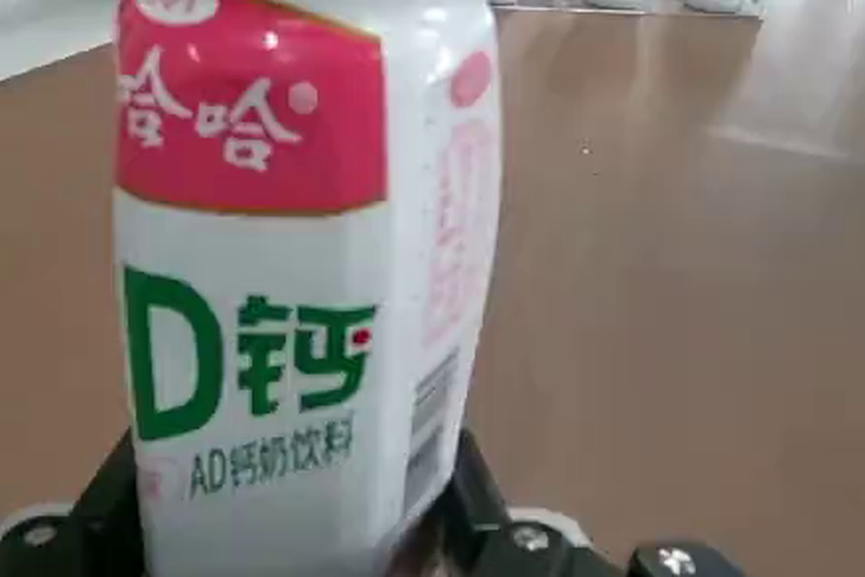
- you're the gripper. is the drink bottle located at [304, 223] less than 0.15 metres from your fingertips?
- Yes
